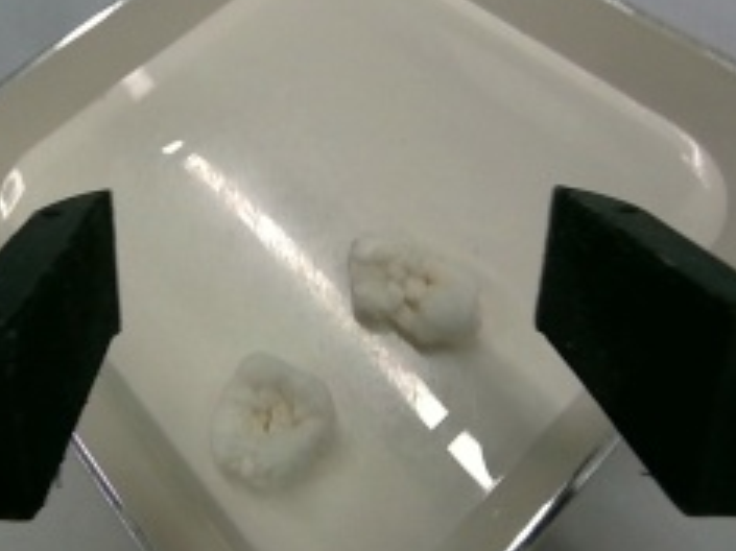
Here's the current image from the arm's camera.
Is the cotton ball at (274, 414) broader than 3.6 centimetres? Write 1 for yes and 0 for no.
0

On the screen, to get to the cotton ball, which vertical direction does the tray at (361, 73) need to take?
down

